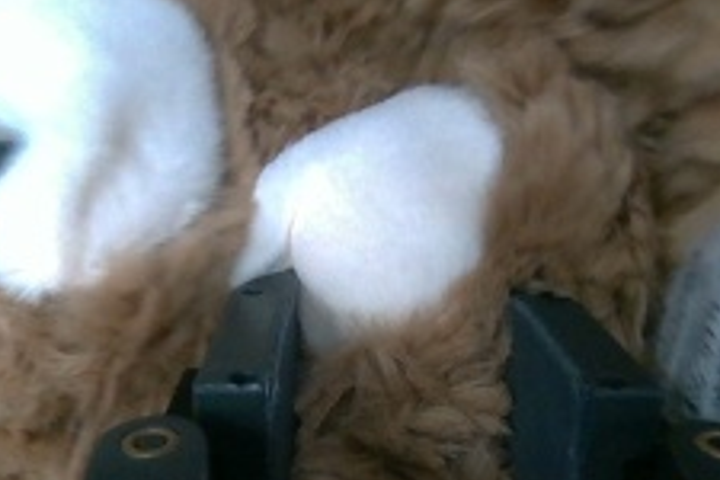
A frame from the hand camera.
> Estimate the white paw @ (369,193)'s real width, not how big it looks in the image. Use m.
0.031 m
